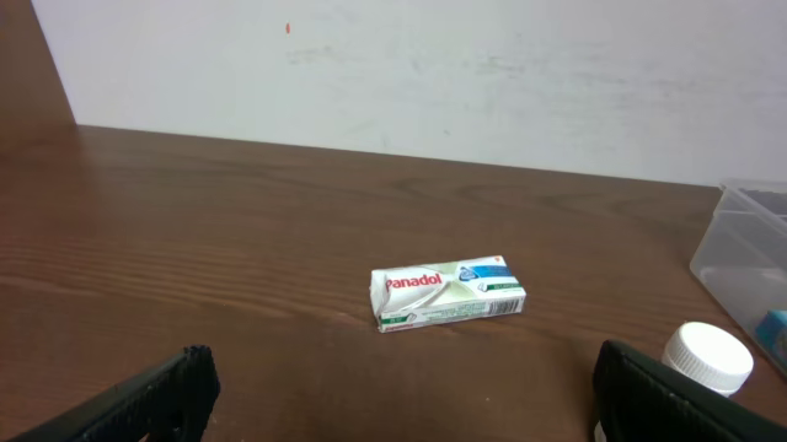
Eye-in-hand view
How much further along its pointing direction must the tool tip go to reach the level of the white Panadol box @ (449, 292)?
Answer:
19.1 centimeters
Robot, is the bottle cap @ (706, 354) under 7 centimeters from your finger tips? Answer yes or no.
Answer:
no
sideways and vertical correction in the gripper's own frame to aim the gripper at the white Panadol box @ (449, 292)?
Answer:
right: 4.2 centimeters, down: 11.9 centimeters
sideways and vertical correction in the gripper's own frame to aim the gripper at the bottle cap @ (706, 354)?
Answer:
right: 13.8 centimeters, down: 5.8 centimeters
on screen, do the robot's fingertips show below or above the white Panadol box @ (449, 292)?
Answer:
below
